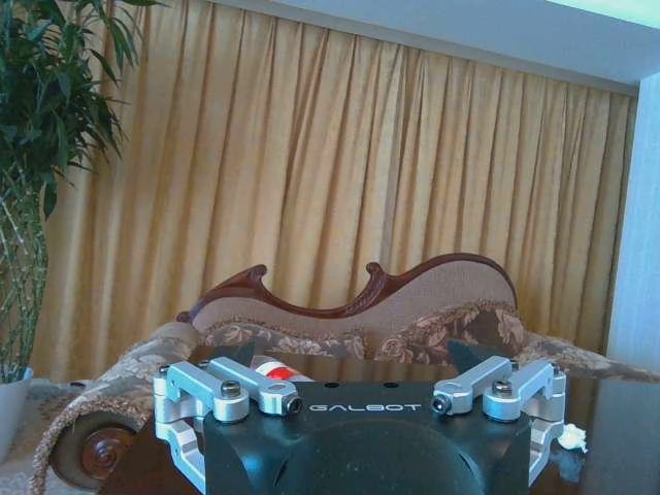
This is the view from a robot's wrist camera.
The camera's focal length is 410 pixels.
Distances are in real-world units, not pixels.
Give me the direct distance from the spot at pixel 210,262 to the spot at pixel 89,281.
About 672 mm

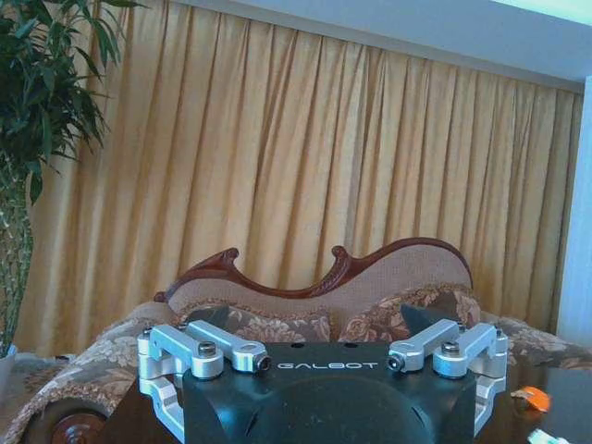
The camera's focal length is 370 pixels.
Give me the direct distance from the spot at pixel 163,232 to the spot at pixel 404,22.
About 1907 mm

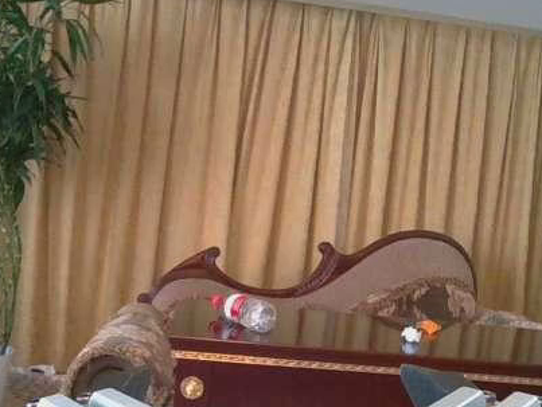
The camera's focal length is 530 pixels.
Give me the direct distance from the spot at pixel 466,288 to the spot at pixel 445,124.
About 1244 mm

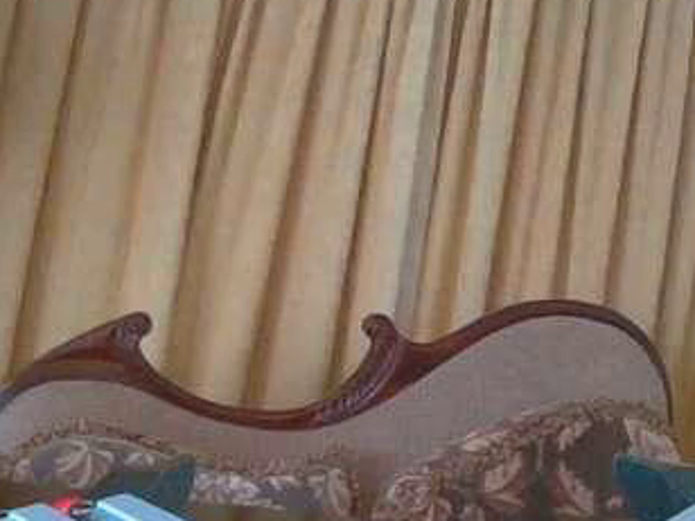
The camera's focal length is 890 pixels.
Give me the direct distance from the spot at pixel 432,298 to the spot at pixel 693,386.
About 960 mm

